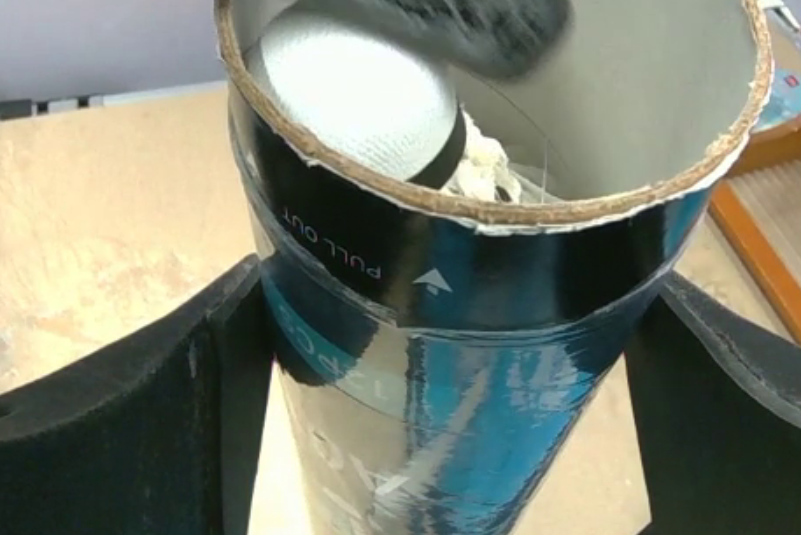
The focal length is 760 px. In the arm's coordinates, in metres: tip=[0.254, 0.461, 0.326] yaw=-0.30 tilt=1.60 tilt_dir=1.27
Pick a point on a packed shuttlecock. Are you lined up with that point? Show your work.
Packed shuttlecock: pixel (360, 92)
Spot straight below the gripper: below the picture
Error right in the picture ≈ -0.018 m
Error up in the picture ≈ -0.017 m (measured in the arm's xy plane; from this camera angle, the point appears above the landing spot)
Picture right, in the arm's axes = (cos(yaw), sin(yaw)) = (cos(-0.30), sin(-0.30)) = (0.955, -0.296)
Picture up, in the arm's axes = (-sin(yaw), cos(yaw)) = (0.296, 0.955)
Move = error right * picture right + error up * picture up = -0.018 * (0.955, -0.296) + (-0.017) * (0.296, 0.955) = (-0.022, -0.011) m
New position = tip + move = (0.254, 0.461) + (-0.022, -0.011) = (0.232, 0.450) m
Distance to move = sqrt((-0.022)^2 + (-0.011)^2) = 0.025 m
Lined up (within 0.02 m)? 0.025 >= 0.02, so no
